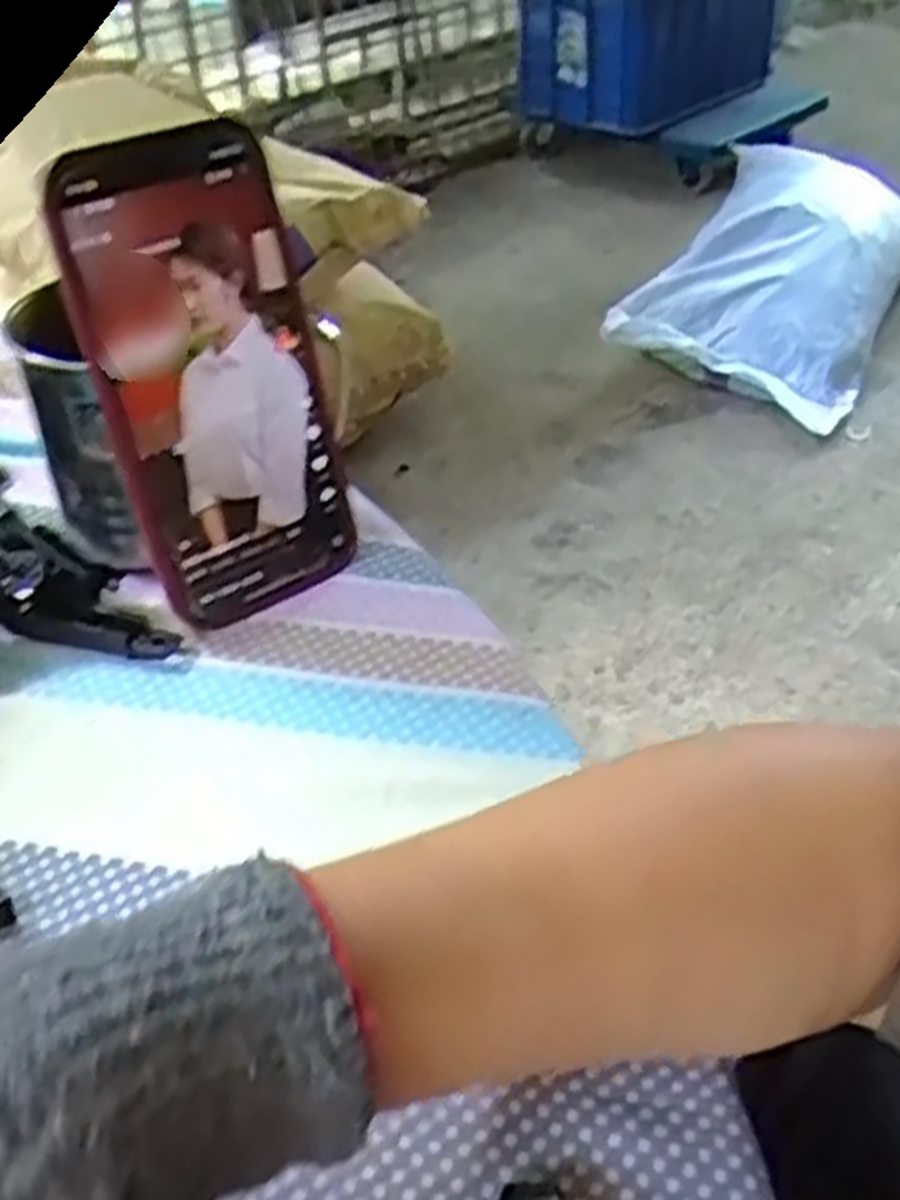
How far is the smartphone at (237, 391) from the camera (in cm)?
39.2
